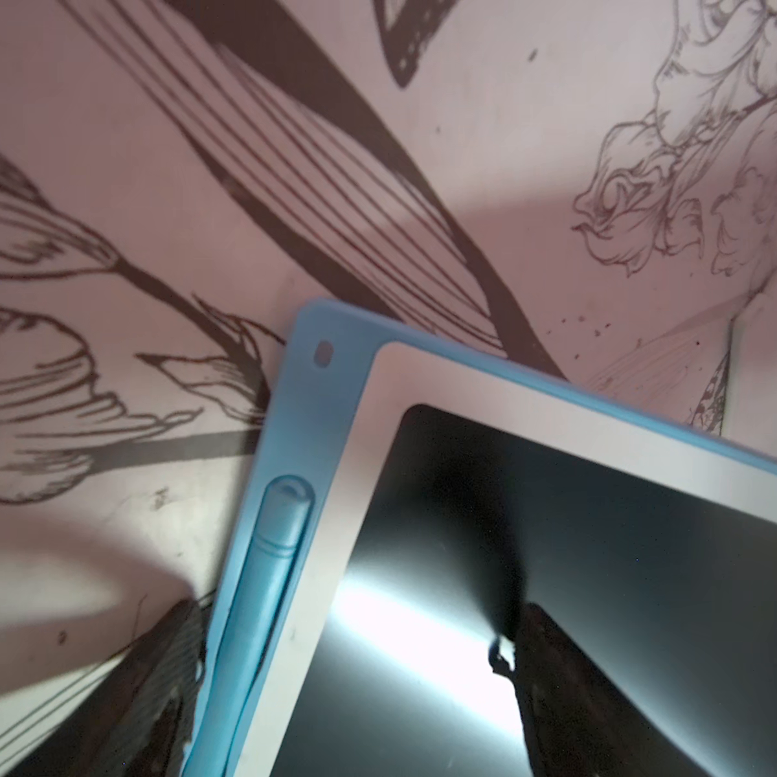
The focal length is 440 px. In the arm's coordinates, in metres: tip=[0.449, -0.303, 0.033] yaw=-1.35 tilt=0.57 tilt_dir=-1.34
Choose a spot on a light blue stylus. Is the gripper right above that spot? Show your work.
Light blue stylus: pixel (276, 558)
Spot straight below the gripper: (359, 626)
Error right in the picture ≈ -0.015 m
Error up in the picture ≈ 0.022 m
Picture right, in the arm's axes = (cos(yaw), sin(yaw)) = (cos(-1.35), sin(-1.35)) = (0.219, -0.976)
Picture up, in the arm's axes = (-sin(yaw), cos(yaw)) = (0.976, 0.219)
Move = error right × picture right + error up × picture up = -0.015 × (0.219, -0.976) + 0.022 × (0.976, 0.219) = (0.018, 0.019) m
New position = tip + move = (0.449, -0.303) + (0.018, 0.019) = (0.467, -0.284) m
Distance to move = √(0.018² + 0.019²) = 0.026 m
Lined up (within 0.02 m)? 0.026 ≥ 0.02, so no
